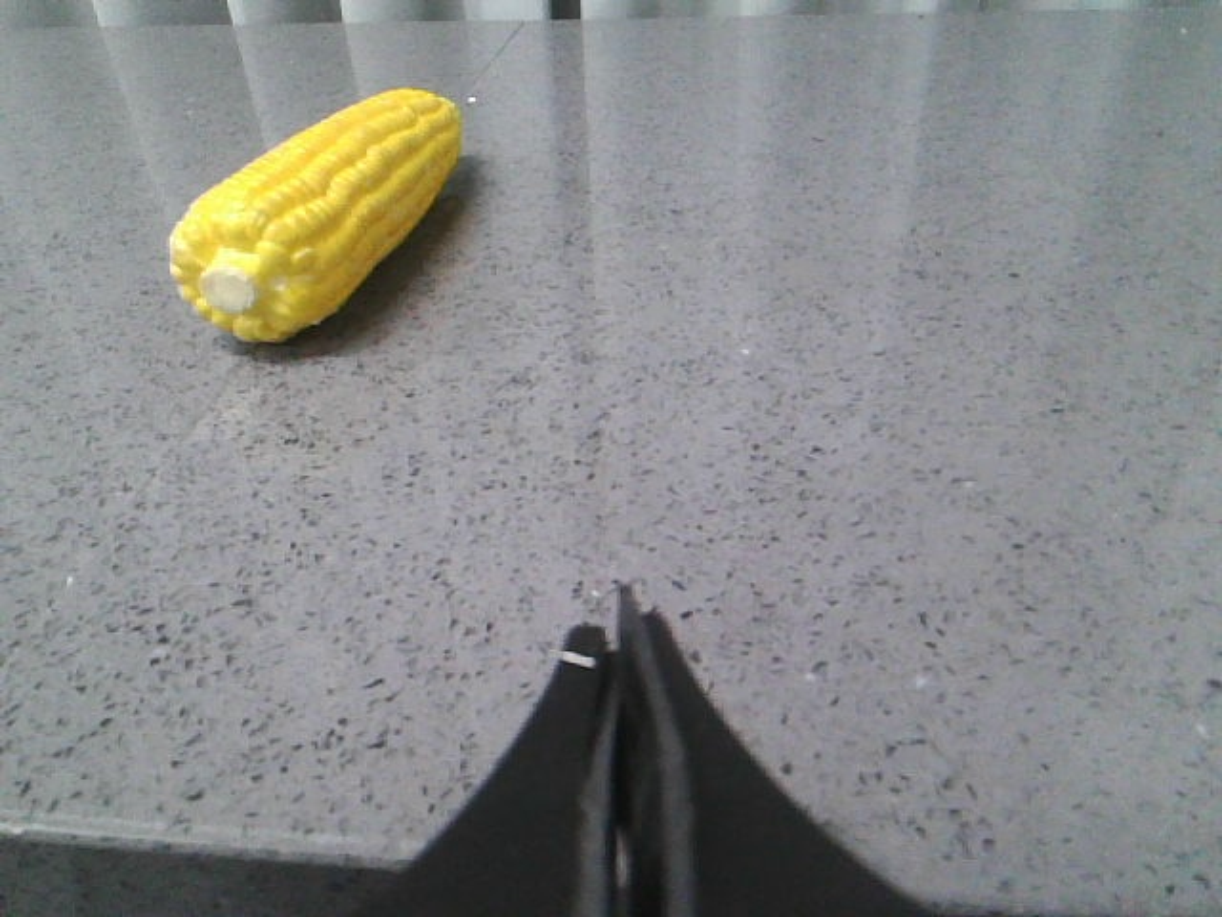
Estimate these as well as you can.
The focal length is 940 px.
> Jaw opening for the corn?
around 2.0 inches
